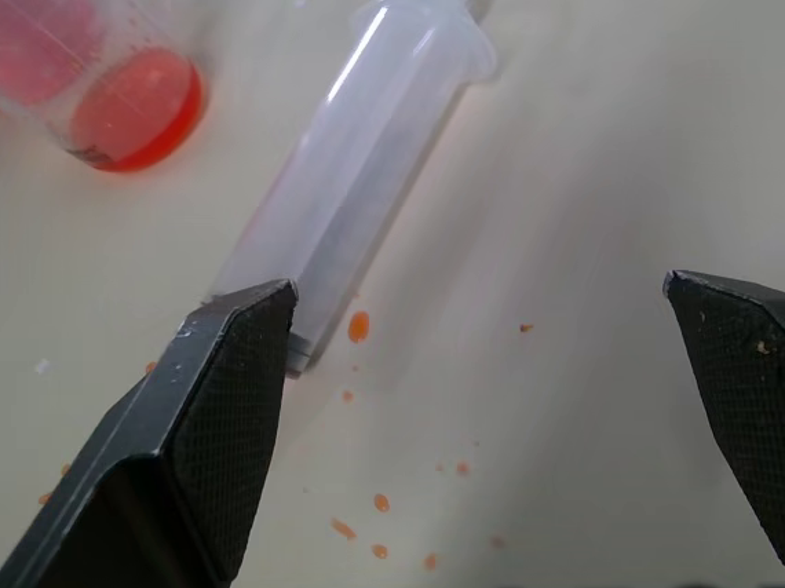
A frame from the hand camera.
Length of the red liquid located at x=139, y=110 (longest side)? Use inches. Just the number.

2.3

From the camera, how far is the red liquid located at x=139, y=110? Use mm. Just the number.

219

